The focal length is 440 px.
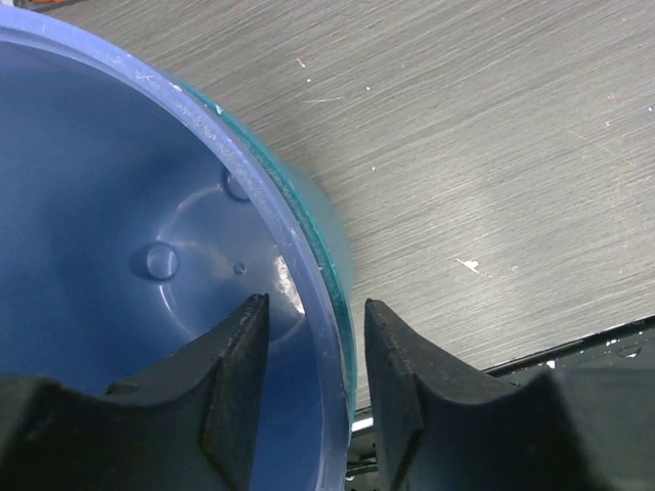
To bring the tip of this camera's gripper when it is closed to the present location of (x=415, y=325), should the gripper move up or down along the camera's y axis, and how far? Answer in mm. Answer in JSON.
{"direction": "down", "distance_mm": 59}

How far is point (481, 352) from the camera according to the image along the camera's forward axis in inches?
16.56

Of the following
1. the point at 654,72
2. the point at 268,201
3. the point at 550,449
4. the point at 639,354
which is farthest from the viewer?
the point at 639,354

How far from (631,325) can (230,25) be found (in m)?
0.466

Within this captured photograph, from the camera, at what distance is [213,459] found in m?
0.072

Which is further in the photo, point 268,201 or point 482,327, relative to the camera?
point 482,327

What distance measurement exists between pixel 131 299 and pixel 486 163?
1.029ft

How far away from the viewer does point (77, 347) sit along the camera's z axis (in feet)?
0.733

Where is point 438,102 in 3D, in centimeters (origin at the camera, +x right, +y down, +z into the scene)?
(10.0, -12.9, 40.0)

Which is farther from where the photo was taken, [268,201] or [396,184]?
[396,184]

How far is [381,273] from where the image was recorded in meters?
0.425

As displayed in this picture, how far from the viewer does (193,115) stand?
113 millimetres

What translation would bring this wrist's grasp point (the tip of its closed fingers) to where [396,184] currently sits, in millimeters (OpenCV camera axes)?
(69, -75, 264)

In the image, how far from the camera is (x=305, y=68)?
1.354ft

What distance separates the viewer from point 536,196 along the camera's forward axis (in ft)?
1.303

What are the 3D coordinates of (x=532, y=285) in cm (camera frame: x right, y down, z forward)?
(18.8, 3.7, 40.7)

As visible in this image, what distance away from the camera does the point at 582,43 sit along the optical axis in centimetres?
37.7

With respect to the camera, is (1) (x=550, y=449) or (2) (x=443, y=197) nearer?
(1) (x=550, y=449)

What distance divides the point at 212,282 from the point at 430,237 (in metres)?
0.219

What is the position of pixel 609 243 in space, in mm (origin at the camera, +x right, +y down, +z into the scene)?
(251, -1, 393)

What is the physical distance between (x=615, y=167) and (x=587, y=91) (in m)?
0.070

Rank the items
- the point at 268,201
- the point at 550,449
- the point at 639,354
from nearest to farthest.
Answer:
the point at 550,449
the point at 268,201
the point at 639,354

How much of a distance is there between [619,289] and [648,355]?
0.215 ft

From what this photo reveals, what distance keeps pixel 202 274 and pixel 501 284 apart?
0.902 feet

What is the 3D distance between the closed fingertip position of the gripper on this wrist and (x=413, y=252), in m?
0.283

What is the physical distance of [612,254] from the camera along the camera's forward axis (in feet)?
1.292

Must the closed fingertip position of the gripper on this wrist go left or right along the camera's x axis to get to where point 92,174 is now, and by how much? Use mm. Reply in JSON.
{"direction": "left", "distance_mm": 111}
